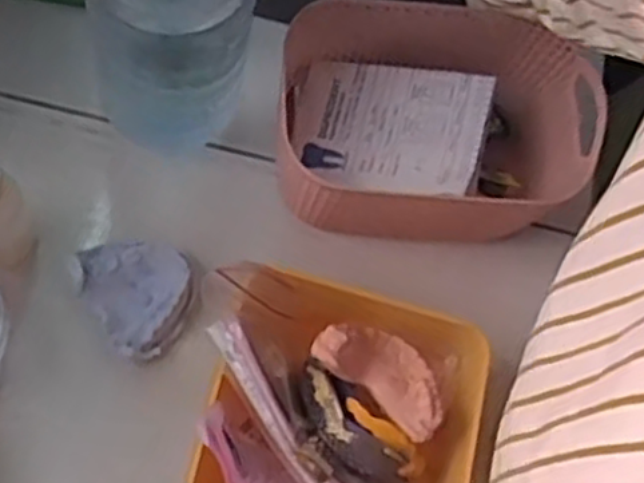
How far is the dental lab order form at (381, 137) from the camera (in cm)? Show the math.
Opposite edges: (291, 122), (486, 137)
Actual size ≈ 11.3 cm
Size in pixels = √((486 − 291)² + (137 − 122)²) = 196 px
Focal length ≈ 900 px
Distance from the camera = focal length × actual size ÷ size in pixels = 900 × 11.3 ÷ 196 = 51.9 cm
